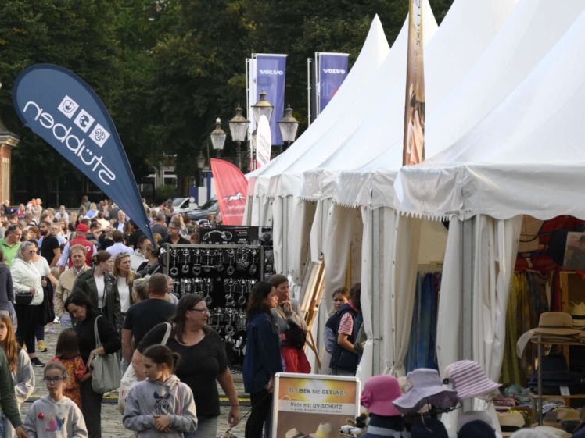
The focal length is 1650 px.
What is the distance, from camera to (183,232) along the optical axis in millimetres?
27488

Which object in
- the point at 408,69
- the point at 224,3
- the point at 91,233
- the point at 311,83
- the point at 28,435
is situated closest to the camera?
the point at 28,435

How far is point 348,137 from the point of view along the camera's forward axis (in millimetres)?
23704

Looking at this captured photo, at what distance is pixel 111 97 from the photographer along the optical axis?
2795 inches

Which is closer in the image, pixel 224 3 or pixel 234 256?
pixel 234 256

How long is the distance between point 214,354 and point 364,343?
4797 millimetres

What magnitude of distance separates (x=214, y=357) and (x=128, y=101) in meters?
61.5

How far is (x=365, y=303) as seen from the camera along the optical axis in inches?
644

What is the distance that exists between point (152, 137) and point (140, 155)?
563 cm

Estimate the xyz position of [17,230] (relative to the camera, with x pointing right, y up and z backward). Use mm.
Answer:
(-4443, -190, -26475)

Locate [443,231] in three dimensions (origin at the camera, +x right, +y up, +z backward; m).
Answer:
(1.68, -0.14, -18.63)

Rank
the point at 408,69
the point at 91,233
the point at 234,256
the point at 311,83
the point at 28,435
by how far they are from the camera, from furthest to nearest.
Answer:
the point at 311,83 → the point at 91,233 → the point at 234,256 → the point at 408,69 → the point at 28,435

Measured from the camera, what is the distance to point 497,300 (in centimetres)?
1209

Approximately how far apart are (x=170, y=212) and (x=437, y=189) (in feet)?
144

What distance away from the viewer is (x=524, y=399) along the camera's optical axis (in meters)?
11.8

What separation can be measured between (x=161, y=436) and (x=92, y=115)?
646 cm

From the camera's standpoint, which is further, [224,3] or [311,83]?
[224,3]

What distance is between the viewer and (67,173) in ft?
259

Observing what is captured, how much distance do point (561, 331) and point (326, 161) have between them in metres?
10.2

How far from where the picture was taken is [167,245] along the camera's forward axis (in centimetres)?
2135

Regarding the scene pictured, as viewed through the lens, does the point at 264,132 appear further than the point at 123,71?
No

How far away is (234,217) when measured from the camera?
110ft

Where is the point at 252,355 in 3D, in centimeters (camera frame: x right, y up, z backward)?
(-35, -119, -1440)
